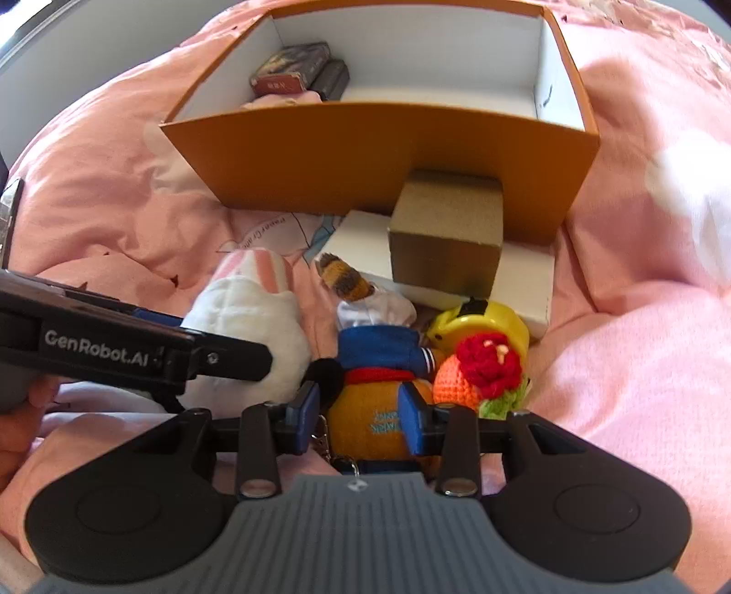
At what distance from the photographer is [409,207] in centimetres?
17.7

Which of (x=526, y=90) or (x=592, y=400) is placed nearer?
(x=592, y=400)

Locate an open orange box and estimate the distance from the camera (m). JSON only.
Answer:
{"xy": [365, 151], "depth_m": 0.193}

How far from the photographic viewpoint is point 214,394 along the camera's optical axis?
0.149m

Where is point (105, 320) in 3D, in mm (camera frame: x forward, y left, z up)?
(78, 72, -4)

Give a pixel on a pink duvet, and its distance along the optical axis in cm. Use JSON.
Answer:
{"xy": [639, 365], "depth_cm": 13.5}

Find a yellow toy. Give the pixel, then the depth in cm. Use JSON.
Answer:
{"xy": [489, 322], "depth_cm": 17.0}

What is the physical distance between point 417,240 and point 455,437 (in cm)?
11.3

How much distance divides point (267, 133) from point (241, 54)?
6.45 inches

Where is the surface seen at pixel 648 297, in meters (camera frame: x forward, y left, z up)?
(0.164, -0.187, 0.007)

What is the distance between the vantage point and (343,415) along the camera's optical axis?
173mm

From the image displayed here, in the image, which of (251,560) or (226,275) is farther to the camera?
(226,275)

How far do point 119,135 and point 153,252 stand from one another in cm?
13.4

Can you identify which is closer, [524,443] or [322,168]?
[524,443]

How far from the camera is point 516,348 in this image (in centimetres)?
16.5

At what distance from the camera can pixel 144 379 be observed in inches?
3.52

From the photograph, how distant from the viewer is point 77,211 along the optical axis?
216 millimetres

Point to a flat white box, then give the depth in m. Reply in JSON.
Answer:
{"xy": [525, 283], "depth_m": 0.190}

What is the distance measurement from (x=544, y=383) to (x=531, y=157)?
4.85 inches

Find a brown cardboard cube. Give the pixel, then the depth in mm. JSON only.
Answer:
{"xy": [447, 237], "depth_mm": 161}

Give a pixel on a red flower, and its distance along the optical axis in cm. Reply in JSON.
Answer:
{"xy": [479, 370], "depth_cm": 15.0}

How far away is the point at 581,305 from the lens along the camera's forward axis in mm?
202

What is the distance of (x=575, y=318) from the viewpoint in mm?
197
